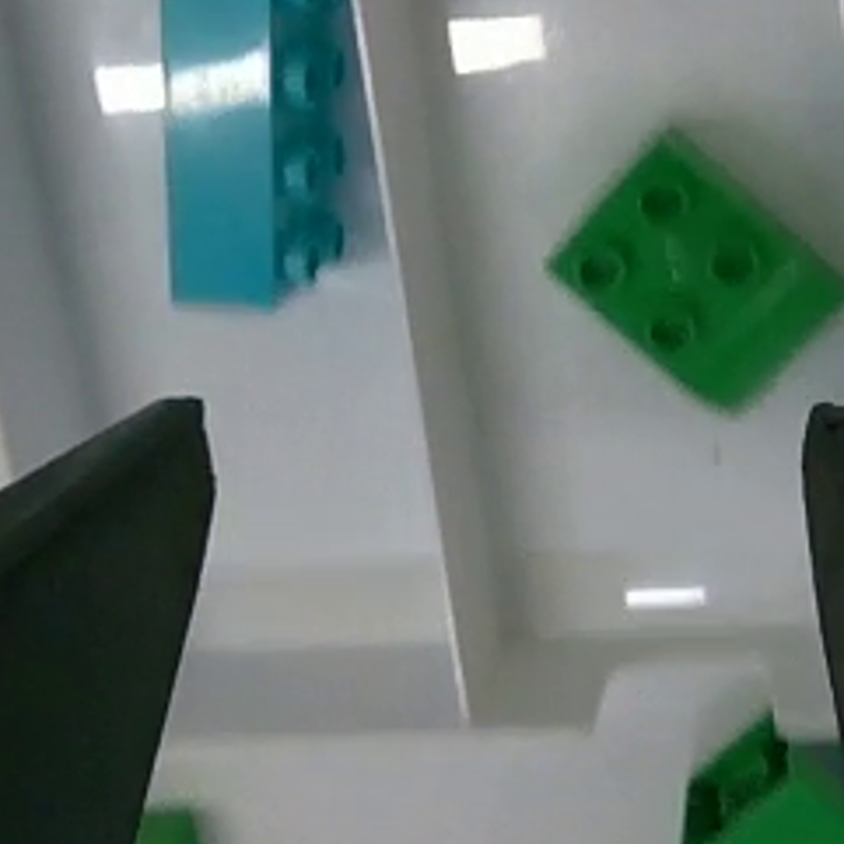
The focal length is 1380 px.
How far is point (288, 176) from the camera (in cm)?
23.4
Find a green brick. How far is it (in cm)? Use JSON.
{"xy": [702, 267], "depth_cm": 23.6}
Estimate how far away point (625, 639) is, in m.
0.276
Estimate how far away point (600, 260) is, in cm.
23.9
